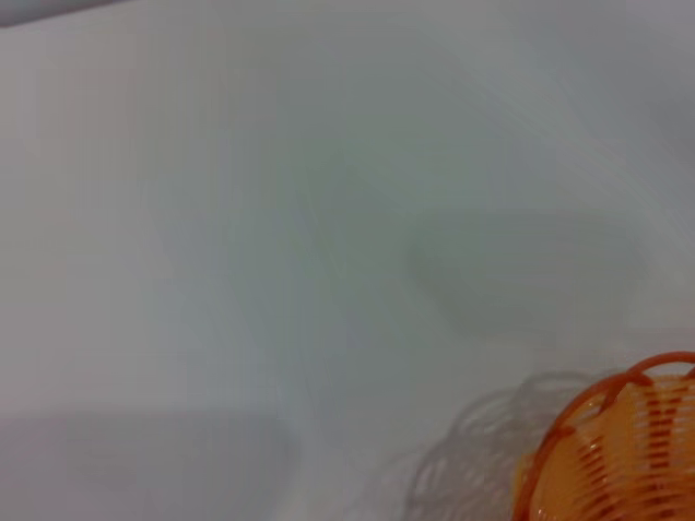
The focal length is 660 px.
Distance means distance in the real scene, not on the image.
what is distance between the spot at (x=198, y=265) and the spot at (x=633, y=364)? 17.4 centimeters
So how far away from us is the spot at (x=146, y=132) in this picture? 27.2 centimeters
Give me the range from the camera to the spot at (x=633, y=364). 26.7 centimeters
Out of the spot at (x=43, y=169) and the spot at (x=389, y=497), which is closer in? the spot at (x=389, y=497)
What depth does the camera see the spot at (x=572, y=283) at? 28.0 centimeters
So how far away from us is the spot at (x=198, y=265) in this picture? 24.7 centimeters
